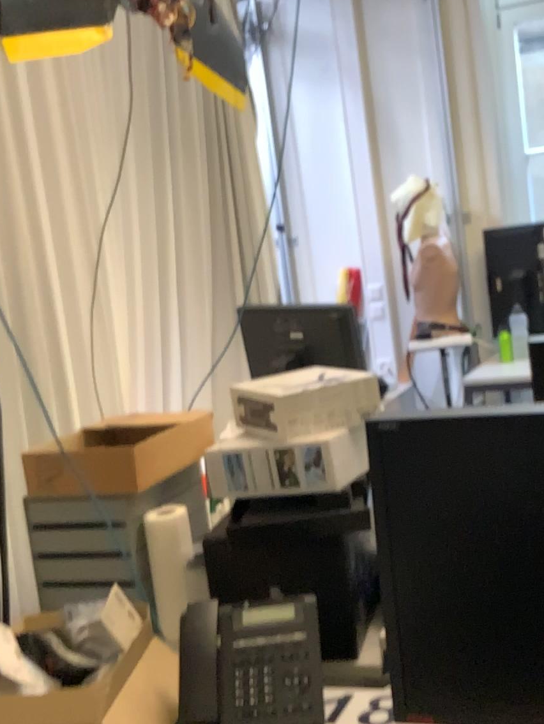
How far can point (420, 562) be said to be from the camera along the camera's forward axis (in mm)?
1182

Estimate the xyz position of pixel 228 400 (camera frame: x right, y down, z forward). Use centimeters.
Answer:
(-8, 7, 200)

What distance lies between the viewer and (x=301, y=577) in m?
1.90

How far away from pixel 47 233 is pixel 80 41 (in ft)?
3.41

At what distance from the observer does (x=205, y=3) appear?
2246 millimetres

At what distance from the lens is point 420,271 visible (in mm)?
4943

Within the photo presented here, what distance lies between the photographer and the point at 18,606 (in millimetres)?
2198

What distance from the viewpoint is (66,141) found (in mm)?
2837

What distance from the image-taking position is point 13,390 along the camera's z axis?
2.67 meters

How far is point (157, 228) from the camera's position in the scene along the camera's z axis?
3.51m

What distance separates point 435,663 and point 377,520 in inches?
7.0

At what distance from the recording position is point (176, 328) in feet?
12.0

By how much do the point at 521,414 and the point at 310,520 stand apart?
0.83 metres

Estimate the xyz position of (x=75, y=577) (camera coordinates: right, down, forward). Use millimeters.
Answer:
(-411, 454, 2203)

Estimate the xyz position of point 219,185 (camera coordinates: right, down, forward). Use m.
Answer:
(-0.20, -0.68, 3.96)

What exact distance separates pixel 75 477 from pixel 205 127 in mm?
2049
